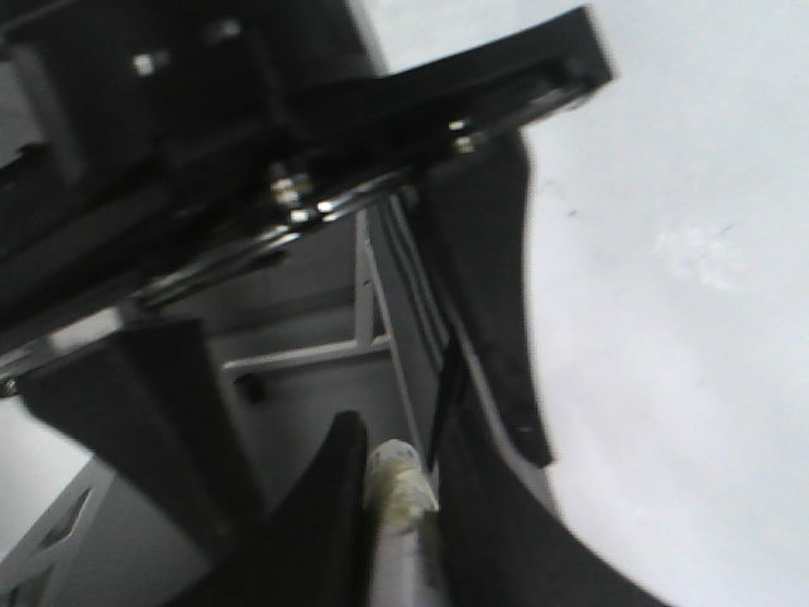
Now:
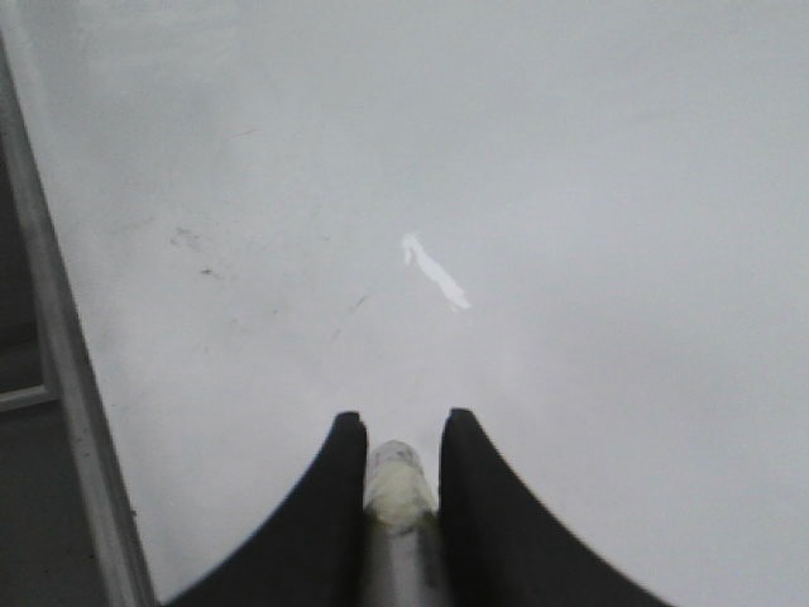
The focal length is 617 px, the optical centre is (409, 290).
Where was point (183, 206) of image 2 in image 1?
[543, 164]
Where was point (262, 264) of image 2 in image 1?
[620, 205]
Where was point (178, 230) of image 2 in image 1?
[540, 183]
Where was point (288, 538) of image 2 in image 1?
on the gripper
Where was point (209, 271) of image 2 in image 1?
[574, 212]
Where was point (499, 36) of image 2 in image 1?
out of view
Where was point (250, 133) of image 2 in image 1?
[603, 98]
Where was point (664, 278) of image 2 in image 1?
out of view
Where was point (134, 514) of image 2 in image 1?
hidden
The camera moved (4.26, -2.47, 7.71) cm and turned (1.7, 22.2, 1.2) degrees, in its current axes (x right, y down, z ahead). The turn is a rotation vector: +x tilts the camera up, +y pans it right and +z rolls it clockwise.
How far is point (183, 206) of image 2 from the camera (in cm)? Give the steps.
In image 1: (543, 164)
Lens distortion: small
With the camera's turn undone = (543, 164) rotated by (-1.7, -22.2, -1.2) degrees = (298, 184)
Parallax in x = 298 − 183 = 115 px
Pixels from centre = 298 − 409 = -111 px
Depth = (focal length × move right − pixels from centre × move ahead) / parallax = (617 × 4.26 − (-111) × 7.71) / 115 = (2628.42 − (-855.81)) / 115 = 3484.23 / 115 = 30.3 cm
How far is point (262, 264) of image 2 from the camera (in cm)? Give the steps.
In image 1: (620, 205)
Lens distortion: small
With the camera's turn undone = (620, 205) rotated by (-1.7, -22.2, -1.2) degrees = (371, 226)
Parallax in x = 371 − 262 = 109 px
Pixels from centre = 371 − 409 = -38 px
Depth = (focal length × move right − pixels from centre × move ahead) / parallax = (617 × 4.26 − (-38) × 7.71) / 109 = (2628.42 − (-292.98)) / 109 = 2921.4 / 109 = 26.8 cm
